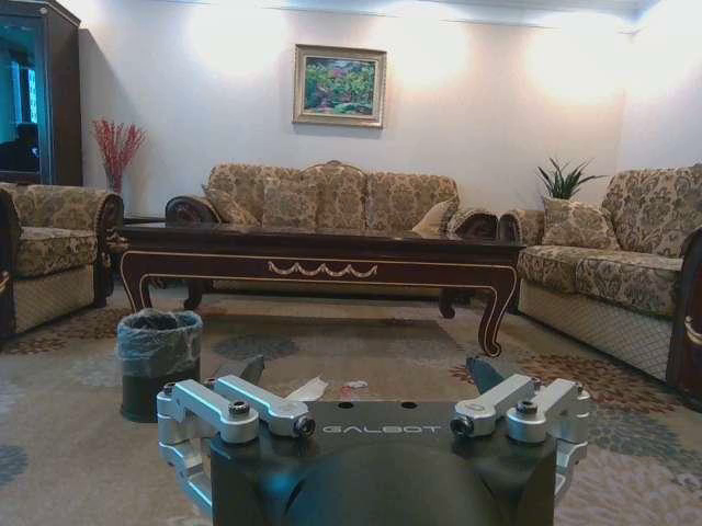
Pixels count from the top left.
Question: Length of the straight line joining the wall at 483,89 and the surface at 609,250?
Answer: 2.03 m.

